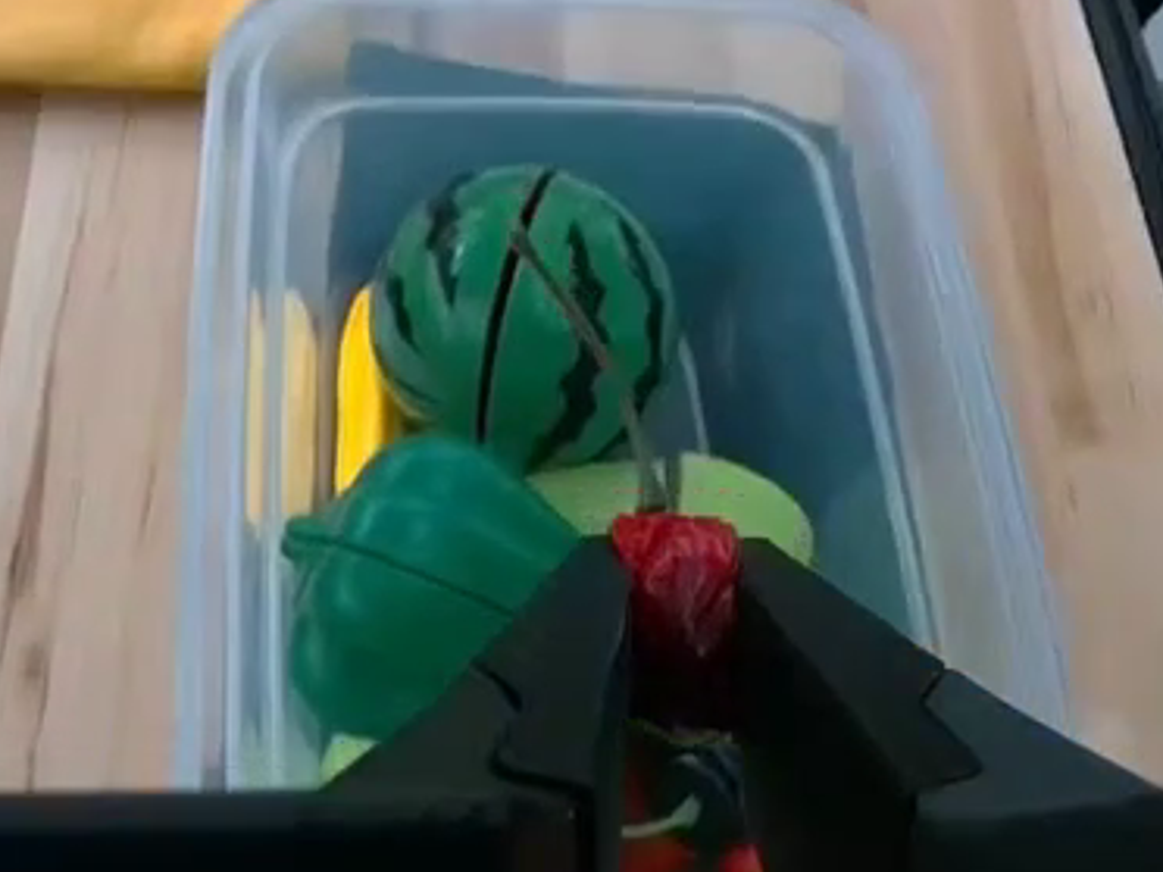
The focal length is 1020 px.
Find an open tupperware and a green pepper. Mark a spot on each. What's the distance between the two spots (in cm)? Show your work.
Open tupperware: pixel (908, 314), depth: about 17.7 cm
Green pepper: pixel (414, 589), depth: about 14.1 cm
Gap in the image plane: about 9.0 cm
Depth gap = 17.7 - 14.1 = 3.6 cm
Distance = sqrt(gap in the image plane^2 + depth gap^2) = sqrt(9.0^2 + 3.6^2) = 9.7 cm
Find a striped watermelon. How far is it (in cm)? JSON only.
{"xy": [523, 314], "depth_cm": 18.1}
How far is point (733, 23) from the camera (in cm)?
18.6
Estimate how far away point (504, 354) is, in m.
0.182
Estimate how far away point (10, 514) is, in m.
0.212
